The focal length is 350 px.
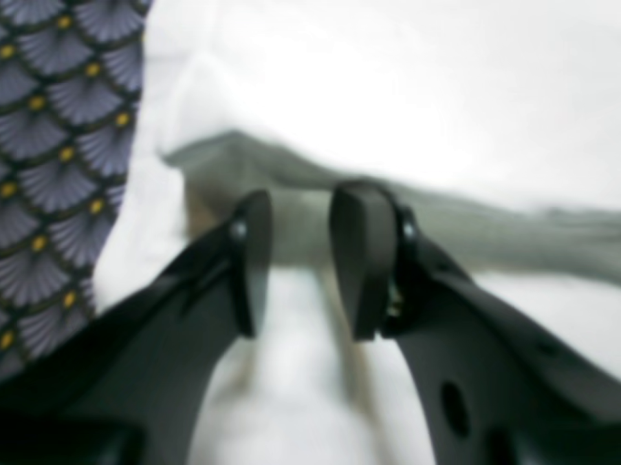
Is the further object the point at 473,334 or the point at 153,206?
the point at 153,206

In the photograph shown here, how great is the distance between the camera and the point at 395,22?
0.549 feet

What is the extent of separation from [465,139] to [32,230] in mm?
197

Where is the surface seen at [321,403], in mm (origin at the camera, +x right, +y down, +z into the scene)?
(5, 71, 145)

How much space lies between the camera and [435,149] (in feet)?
0.521

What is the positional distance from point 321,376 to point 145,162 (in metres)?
0.121

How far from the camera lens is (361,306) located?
0.092 m

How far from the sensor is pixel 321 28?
16.8 cm

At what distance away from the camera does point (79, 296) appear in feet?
0.492

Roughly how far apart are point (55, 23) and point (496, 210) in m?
0.220

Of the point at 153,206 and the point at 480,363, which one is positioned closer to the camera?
the point at 480,363

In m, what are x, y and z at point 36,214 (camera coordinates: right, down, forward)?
(-0.121, -0.008, 0.155)

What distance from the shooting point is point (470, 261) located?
0.496ft

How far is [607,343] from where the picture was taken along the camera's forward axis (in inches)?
5.73

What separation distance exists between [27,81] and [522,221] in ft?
0.758

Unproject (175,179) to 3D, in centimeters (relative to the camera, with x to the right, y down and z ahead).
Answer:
(-5.9, -2.3, 15.5)

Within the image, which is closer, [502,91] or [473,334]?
[473,334]

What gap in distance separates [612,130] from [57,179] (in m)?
0.253

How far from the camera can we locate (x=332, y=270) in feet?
0.496

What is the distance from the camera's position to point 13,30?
16.9 centimetres
